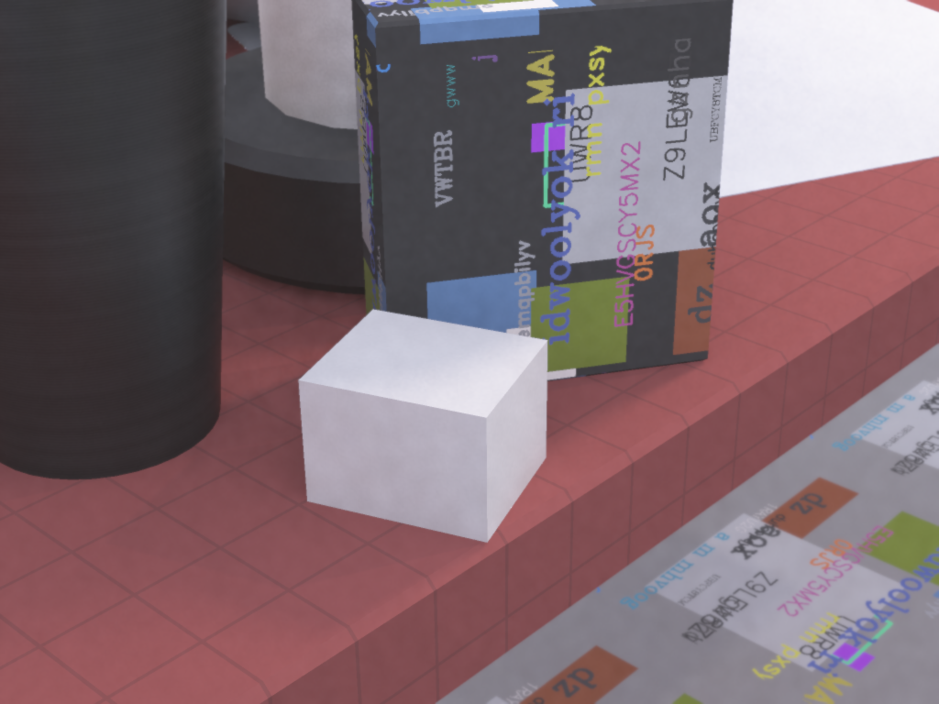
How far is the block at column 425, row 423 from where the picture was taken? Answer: ~27.2 cm
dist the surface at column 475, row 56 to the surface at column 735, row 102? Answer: ~22.6 cm
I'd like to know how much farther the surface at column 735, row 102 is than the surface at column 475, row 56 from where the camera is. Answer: ~20.6 cm
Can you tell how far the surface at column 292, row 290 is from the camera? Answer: ~37.6 cm
